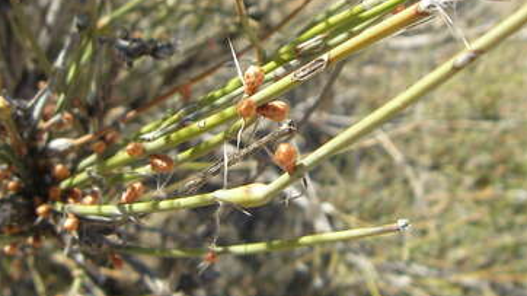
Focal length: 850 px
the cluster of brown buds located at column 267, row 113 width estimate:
0.9 cm
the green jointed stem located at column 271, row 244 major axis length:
6.0 cm
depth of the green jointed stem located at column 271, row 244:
18.5 cm
